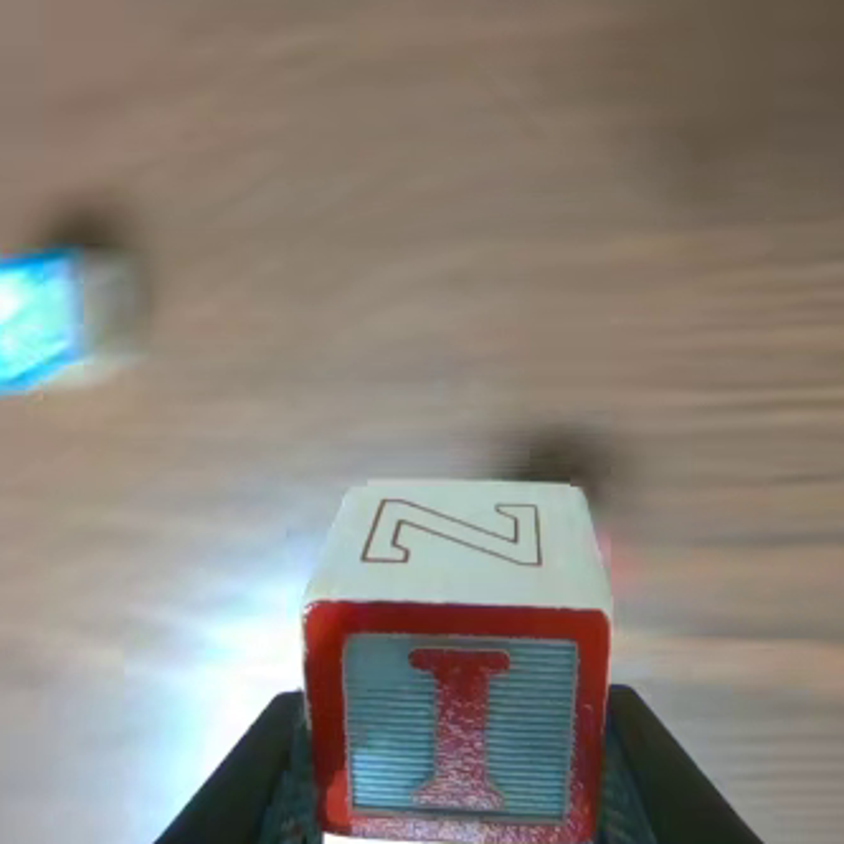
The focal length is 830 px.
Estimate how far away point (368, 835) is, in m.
0.085
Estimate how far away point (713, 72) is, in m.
0.206
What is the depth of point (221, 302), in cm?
23.6
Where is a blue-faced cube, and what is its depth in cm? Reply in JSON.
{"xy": [34, 318], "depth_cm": 21.3}
